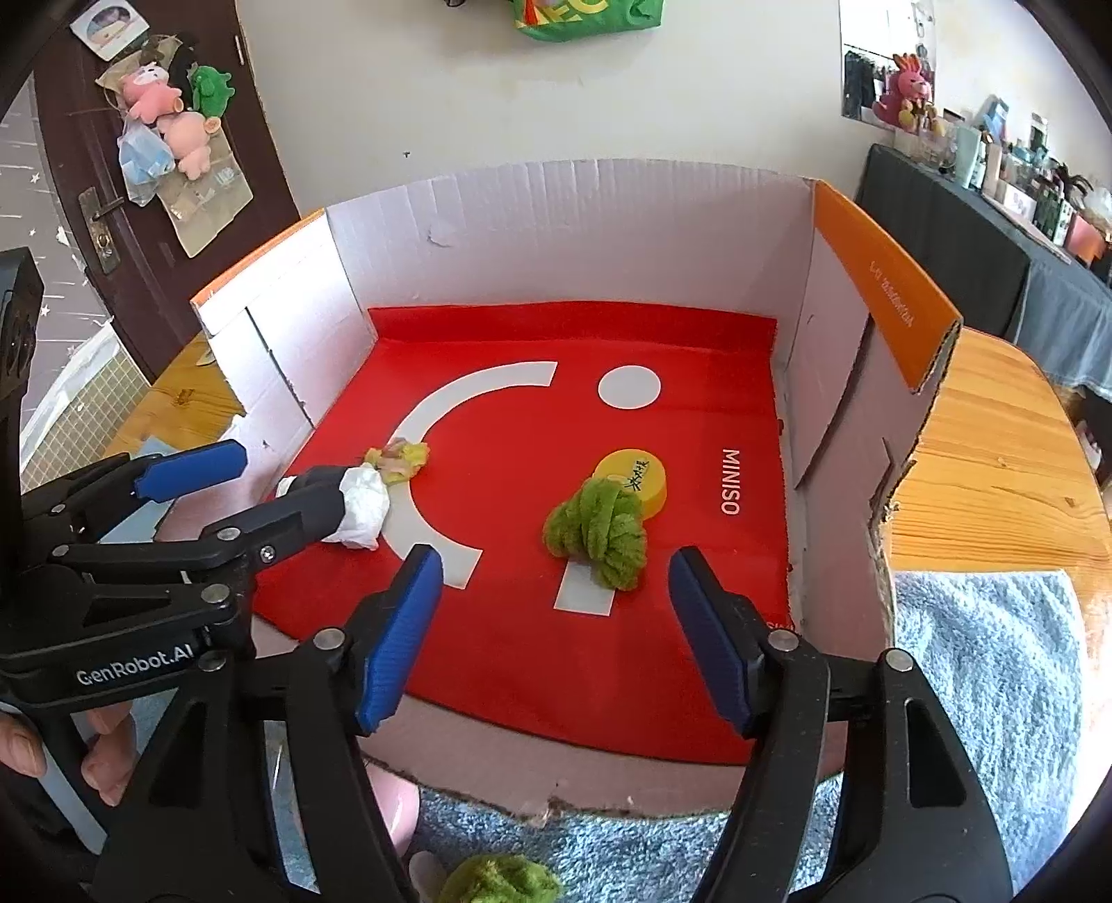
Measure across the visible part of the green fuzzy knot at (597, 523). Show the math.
Physical size ≈ 3.5 cm
Edges: (561, 501), (646, 553)
Apparent size = √((646 − 561)² + (553 − 501)²) = 100 px
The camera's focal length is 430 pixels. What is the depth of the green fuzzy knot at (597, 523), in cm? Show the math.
Distance from the camera = focal length × physical size / apparent size = 430 × 3.5 / 100 = 15.1 cm
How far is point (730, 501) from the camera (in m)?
0.17
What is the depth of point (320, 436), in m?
0.23
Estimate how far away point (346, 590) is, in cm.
16.0
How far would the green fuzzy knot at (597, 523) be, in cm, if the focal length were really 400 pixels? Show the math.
Distance from the camera = focal length × physical size / apparent size = 400 × 3.5 / 100 = 14.0 cm
